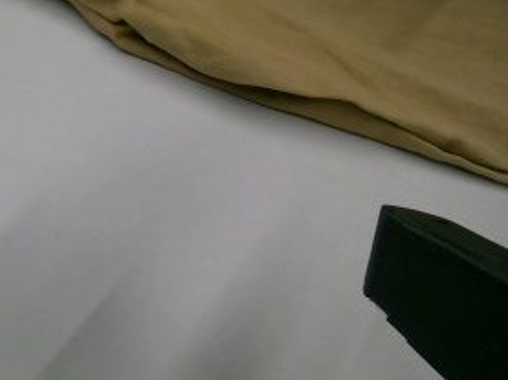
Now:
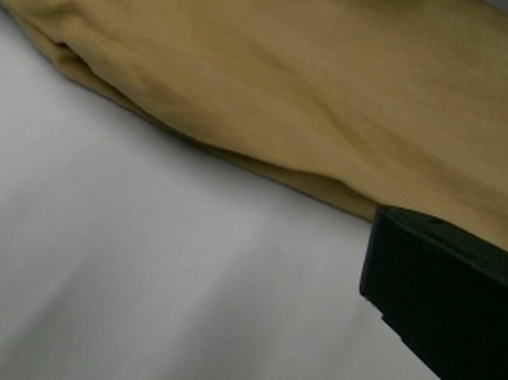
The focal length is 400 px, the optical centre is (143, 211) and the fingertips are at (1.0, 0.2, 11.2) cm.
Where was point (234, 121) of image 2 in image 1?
[262, 64]
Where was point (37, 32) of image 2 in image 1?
[96, 15]
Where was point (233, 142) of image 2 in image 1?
[264, 80]
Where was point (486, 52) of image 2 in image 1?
[471, 7]
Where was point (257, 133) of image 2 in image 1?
[283, 72]
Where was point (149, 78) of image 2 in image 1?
[192, 37]
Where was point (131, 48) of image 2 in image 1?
[176, 17]
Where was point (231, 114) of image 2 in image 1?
[261, 60]
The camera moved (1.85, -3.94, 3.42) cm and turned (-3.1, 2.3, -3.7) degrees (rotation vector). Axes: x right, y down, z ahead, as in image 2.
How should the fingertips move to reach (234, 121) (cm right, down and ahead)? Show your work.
Same point in image 1: (262, 64)
Lens distortion: small
With the camera's turn undone = (262, 64) rotated by (3.1, -2.3, 3.7) degrees = (257, 48)
Disparity in y = 48 − 121 = -73 px
Pixels from centre = 48 − 211 = -163 px
Depth = (focal length × move down − pixels from centre × move ahead) ÷ disparity = (400 × (-3.94) − (-163) × 3.42) ÷ (-73) = (-1576 − (-557.46)) ÷ (-73) = -1018.54 ÷ (-73) = 14.0 cm
Right of the camera = (x − centre x) × depth ÷ focal length = (234 − 143) × 14.0 ÷ 400 = 3.2 cm
Down from the camera = (y − centre y) × depth ÷ focal length = (121 − 211) × 14.0 ÷ 400 = -3.1 cm
Offset = (right, down, depth) − fingertips = (3.2, -3.1, 14.0) − (1.0, 0.2, 11.2) = (2.2, -3.3, 2.8) cm
Would closing now pinch that exact spot? no
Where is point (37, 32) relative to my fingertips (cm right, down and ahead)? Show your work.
Same point in image 1: (96, 15)
Lens distortion: small
With the camera's turn undone = (96, 15) rotated by (3.1, -2.3, 3.7) degrees = (92, -17)
Disparity in x = 92 − 37 = 55 px
Pixels from centre = 92 − 143 = -51 px
Depth = (focal length × move right − pixels from centre × move ahead) ÷ disparity = (400 × 1.85 − (-51) × 3.42) ÷ 55 = (740 − (-174.42)) ÷ 55 = 914.42 ÷ 55 = 16.6 cm
Right of the camera = (x − centre x) × depth ÷ focal length = (37 − 143) × 16.6 ÷ 400 = -4.4 cm
Down from the camera = (y − centre y) × depth ÷ focal length = (32 − 211) × 16.6 ÷ 400 = -7.4 cm
Offset = (right, down, depth) − fingertips = (-4.4, -7.4, 16.6) − (1.0, 0.2, 11.2) = (-5.4, -7.6, 5.4) cm
Would closing now pinch that exact spot? no
